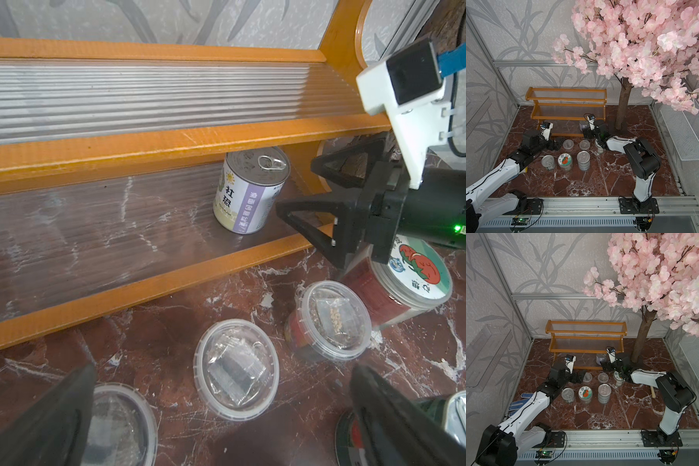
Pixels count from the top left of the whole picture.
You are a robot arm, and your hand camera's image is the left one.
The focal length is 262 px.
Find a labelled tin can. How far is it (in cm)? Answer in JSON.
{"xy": [249, 193], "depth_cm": 28.4}
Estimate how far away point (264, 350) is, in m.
0.218
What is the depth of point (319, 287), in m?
0.260
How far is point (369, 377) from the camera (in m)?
0.083
